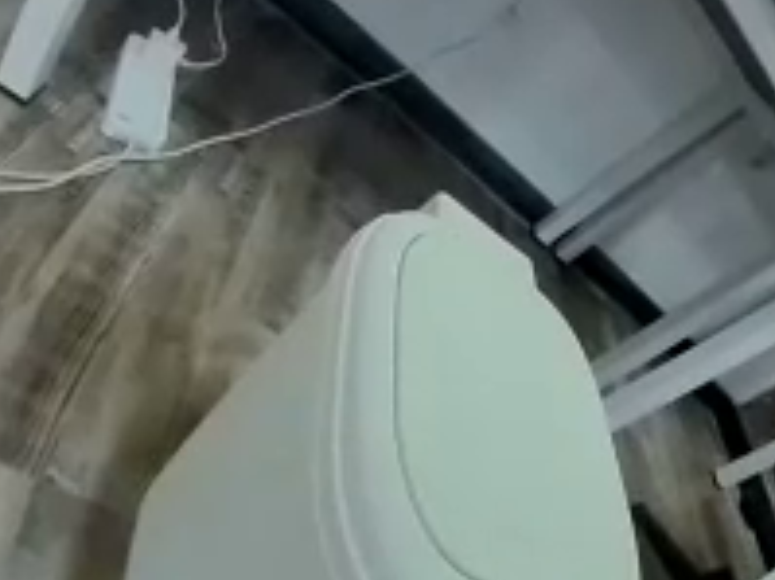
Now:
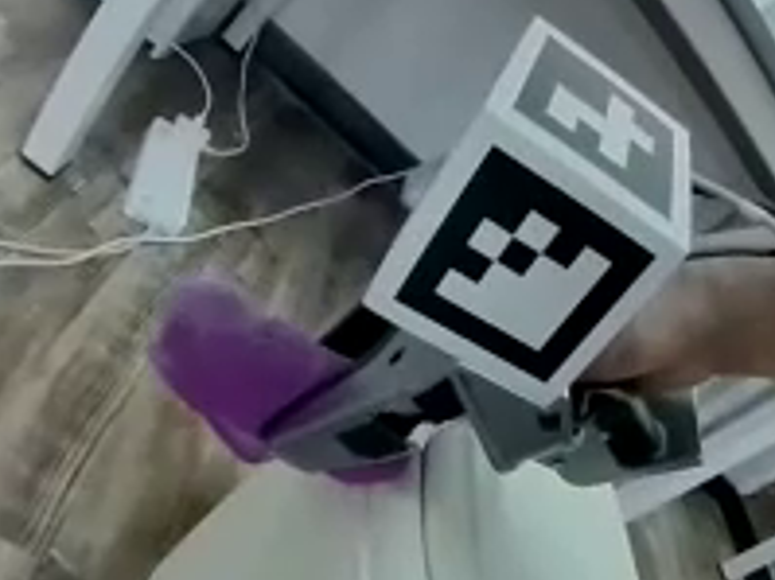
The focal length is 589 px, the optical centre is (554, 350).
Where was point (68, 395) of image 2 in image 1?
[56, 316]
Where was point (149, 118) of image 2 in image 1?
[123, 35]
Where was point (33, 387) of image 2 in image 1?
[21, 311]
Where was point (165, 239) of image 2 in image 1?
[145, 156]
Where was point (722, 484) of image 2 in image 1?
[715, 391]
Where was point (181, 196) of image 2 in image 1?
[159, 112]
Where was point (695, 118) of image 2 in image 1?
[689, 19]
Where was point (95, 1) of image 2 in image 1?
out of view
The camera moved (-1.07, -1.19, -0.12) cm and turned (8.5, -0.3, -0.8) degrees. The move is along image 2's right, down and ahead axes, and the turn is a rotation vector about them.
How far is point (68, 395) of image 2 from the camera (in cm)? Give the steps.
In image 1: (56, 316)
Lens distortion: too large to triangulate
Depth by eye ≈ 50.2 cm
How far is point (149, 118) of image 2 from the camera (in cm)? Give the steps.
In image 1: (123, 35)
Lens distortion: too large to triangulate
Depth by eye ≈ 81.4 cm
